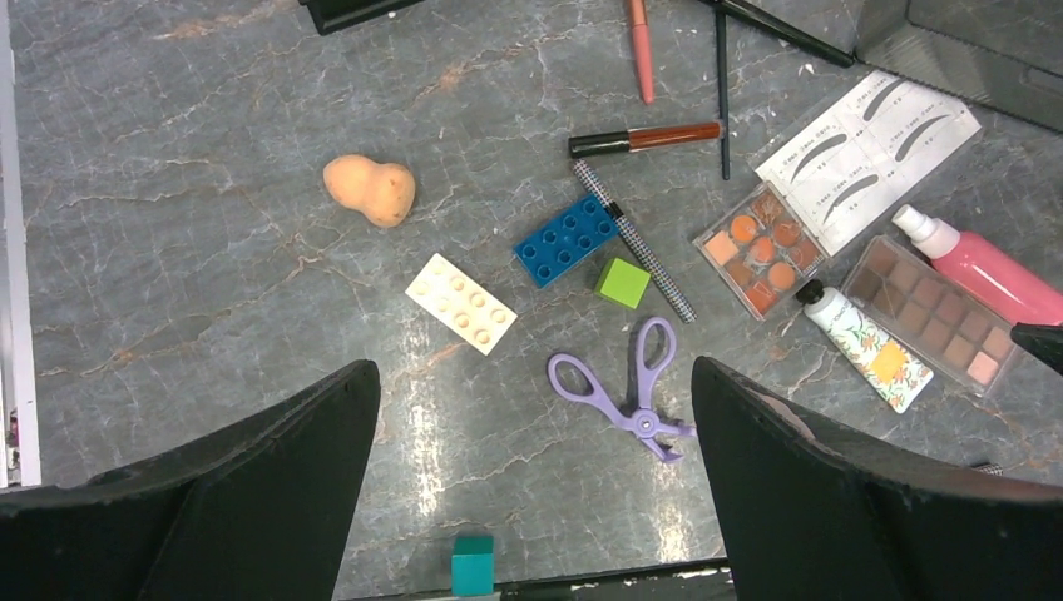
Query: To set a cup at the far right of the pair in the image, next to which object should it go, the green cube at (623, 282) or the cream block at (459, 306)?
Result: the green cube
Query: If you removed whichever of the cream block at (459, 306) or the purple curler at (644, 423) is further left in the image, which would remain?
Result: the purple curler
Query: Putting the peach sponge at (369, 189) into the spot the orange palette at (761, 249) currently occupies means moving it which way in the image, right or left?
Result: right
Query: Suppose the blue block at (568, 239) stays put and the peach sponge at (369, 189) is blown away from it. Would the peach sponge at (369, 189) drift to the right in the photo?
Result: no
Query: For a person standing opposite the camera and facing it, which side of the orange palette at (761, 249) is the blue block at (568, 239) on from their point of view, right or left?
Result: right
